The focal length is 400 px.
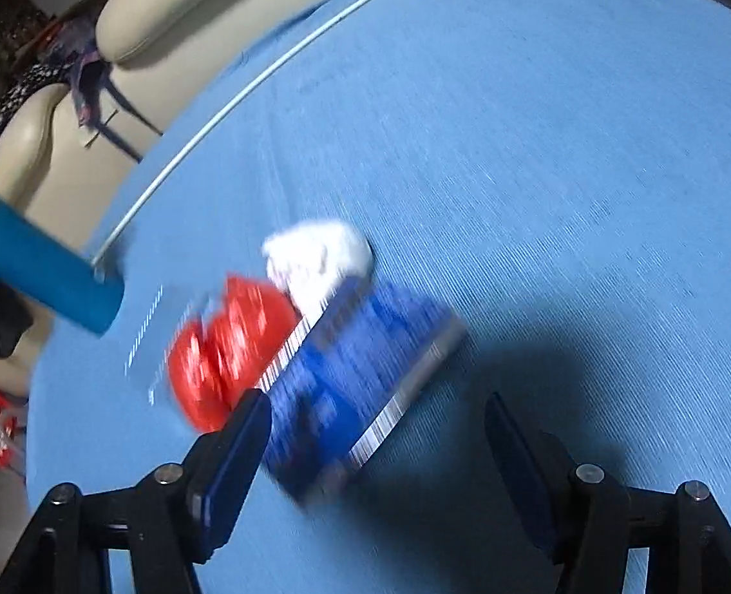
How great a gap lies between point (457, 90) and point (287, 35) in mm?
365

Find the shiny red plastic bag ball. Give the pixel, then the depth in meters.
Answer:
[227,357], 0.167 meters

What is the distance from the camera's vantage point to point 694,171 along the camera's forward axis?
0.142 meters

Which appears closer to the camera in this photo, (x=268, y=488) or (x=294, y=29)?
(x=268, y=488)

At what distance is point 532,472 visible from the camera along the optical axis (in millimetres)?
76

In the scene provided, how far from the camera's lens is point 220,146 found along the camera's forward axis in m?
0.383

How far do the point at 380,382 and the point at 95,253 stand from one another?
0.481 m

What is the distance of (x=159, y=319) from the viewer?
28.7 cm

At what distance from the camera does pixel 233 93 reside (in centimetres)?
44.8

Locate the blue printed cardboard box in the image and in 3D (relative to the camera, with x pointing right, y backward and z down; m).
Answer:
(362, 389), at (-0.001, -0.136, 0.032)

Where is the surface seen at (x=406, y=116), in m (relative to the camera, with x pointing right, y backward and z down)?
(0.029, -0.258, -0.127)

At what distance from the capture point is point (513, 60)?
0.787ft

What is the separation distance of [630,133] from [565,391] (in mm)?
148

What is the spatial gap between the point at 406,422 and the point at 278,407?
0.177ft

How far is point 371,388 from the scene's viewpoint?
135mm

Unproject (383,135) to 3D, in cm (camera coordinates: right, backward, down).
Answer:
(1.2, -26.0, -11.2)

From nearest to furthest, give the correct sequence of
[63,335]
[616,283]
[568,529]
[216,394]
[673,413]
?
[568,529], [673,413], [616,283], [216,394], [63,335]

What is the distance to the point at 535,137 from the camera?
0.651 feet

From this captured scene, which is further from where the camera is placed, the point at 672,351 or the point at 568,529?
the point at 672,351
